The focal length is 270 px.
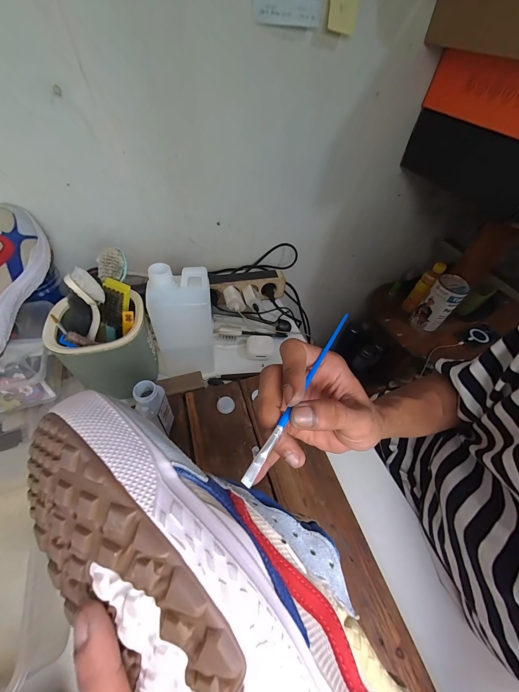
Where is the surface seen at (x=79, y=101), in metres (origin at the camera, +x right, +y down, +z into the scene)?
(-0.268, -0.363, 0.402)

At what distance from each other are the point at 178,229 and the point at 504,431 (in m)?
0.648

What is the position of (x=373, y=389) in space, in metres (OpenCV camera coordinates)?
(0.524, 0.202, 1.243)

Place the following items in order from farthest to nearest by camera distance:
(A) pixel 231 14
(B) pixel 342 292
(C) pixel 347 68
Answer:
1. (B) pixel 342 292
2. (C) pixel 347 68
3. (A) pixel 231 14

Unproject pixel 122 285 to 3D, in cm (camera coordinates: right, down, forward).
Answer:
(-19.2, -8.5, 37.9)

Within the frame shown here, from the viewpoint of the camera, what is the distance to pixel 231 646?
0.086 m

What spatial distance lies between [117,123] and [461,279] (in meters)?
0.915

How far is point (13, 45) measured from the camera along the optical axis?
0.339 meters

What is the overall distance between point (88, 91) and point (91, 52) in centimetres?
4.4

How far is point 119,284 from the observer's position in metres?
0.379

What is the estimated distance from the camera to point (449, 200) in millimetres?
746

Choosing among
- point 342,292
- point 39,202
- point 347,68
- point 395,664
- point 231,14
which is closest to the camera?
point 395,664

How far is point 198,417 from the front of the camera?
410mm

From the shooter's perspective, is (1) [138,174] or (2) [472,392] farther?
(1) [138,174]

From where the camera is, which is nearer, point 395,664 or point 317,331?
point 395,664

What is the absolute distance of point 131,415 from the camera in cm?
13.9

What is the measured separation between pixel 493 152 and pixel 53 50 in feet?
2.779

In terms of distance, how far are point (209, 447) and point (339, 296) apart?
854 millimetres

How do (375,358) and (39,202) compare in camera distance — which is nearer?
(39,202)

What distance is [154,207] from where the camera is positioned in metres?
0.551

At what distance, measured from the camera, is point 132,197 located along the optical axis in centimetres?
52.3

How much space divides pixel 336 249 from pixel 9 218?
852 millimetres

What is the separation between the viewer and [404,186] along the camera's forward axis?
0.727m
